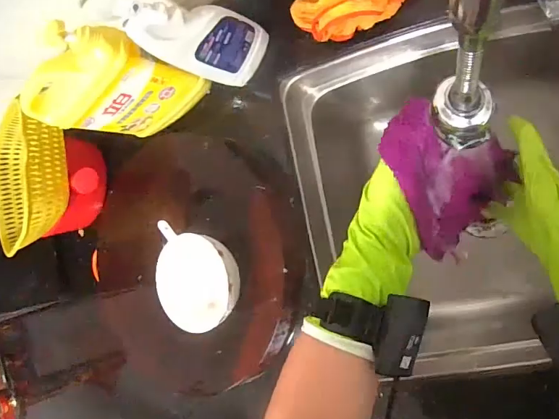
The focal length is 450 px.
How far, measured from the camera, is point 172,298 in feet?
1.63

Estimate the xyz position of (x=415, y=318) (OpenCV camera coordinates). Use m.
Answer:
(0.111, 0.088, 0.344)

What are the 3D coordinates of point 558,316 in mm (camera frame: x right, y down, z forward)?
(248, 89, 332)

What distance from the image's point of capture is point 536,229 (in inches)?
14.34

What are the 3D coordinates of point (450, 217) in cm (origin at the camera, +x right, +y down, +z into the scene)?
(15.6, 0.4, 38.9)

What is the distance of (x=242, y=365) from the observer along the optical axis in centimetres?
54.1

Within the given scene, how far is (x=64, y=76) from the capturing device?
1.500 ft

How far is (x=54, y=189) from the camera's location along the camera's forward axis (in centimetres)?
57.8

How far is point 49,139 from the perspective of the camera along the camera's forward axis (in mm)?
590

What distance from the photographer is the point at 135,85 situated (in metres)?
0.51

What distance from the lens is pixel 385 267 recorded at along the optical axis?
0.38m

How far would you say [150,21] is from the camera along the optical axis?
1.387ft
